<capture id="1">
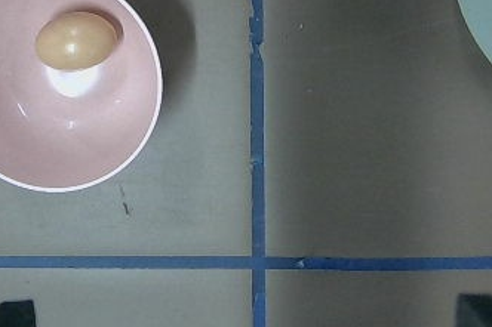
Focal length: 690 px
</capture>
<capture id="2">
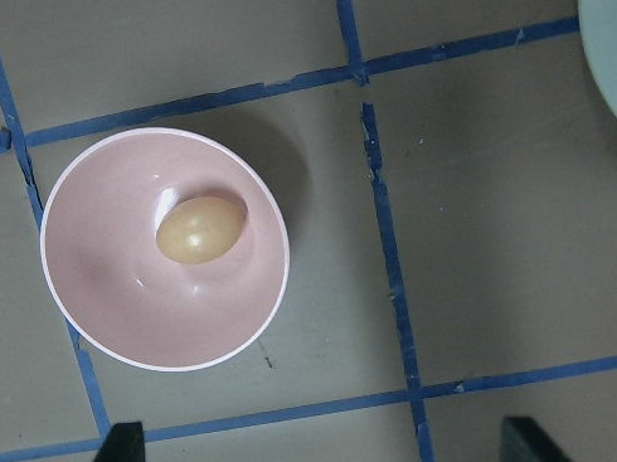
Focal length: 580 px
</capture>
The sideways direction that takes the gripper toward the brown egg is left.
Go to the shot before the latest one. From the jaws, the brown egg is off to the left as seen in the photo.
